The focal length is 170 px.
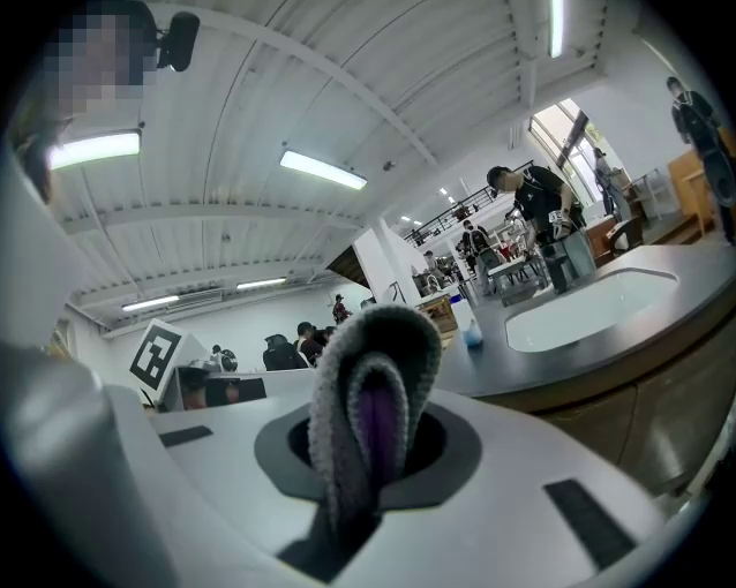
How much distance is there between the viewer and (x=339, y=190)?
2.56 m

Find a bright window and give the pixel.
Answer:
(561, 128)

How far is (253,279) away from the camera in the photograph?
3724 mm

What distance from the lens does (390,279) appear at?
4.25 m

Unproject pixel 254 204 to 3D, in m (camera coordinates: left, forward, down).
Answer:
(1.577, 2.030, -1.241)

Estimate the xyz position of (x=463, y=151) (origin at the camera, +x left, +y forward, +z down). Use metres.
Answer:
(-1.510, 2.124, -2.293)

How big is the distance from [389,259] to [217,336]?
4.58m

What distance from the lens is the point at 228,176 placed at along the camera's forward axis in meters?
1.44

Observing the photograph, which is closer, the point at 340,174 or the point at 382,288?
the point at 340,174

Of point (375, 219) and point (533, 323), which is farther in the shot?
point (375, 219)

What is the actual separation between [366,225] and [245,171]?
2413mm

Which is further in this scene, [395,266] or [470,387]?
[395,266]

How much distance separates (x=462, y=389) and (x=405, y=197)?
11.114ft

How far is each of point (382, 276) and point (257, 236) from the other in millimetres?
2763

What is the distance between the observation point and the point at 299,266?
4.22 meters

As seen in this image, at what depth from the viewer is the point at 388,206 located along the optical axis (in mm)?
3125

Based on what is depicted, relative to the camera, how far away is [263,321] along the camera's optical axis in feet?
14.10

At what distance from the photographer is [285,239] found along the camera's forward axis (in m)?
3.18
